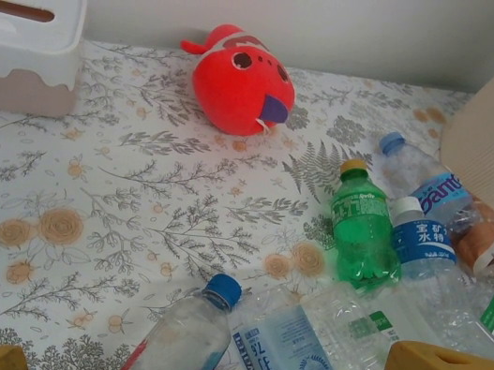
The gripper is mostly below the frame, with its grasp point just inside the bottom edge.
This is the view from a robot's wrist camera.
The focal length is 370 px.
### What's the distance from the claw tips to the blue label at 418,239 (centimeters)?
~38.4 centimeters.

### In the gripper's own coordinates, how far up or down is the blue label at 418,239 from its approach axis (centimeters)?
11.2 centimeters down.

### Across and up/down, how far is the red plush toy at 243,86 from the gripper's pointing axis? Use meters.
0.042 meters to the right / 0.037 meters up.

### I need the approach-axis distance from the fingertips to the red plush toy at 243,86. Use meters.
~0.347 meters.

